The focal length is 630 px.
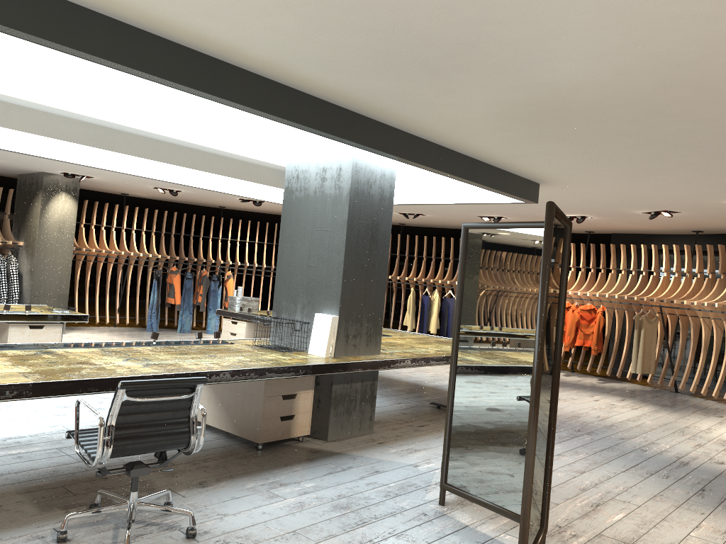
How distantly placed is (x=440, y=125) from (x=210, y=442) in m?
3.23

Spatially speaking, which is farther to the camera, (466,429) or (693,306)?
(693,306)

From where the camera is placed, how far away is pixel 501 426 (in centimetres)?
386

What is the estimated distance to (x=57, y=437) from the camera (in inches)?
194

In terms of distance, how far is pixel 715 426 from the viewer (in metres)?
7.89

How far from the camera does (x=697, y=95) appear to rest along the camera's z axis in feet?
12.8

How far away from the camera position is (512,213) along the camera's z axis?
35.1ft

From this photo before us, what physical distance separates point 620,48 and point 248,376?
10.2 ft

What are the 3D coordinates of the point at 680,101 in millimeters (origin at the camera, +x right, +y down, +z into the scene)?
(2050, -1029, 4052)

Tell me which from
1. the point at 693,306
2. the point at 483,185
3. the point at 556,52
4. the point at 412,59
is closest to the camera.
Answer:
the point at 556,52

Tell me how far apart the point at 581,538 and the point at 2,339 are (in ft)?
20.1

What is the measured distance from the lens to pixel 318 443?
5451 millimetres

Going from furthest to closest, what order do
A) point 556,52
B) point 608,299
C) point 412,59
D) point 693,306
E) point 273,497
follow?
point 608,299
point 693,306
point 273,497
point 412,59
point 556,52

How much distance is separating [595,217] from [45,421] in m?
8.33

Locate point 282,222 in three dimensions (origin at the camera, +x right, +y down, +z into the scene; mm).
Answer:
(-787, -383, 6149)

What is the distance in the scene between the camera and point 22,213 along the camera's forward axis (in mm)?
11144

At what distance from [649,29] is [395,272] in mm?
11079

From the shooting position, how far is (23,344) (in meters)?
4.61

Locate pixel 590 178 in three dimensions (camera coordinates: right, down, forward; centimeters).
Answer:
(252, -91, 695)

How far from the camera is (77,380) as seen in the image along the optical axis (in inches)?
139

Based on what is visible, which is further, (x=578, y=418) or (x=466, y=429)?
(x=578, y=418)

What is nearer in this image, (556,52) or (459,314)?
(556,52)

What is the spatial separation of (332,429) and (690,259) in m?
7.93
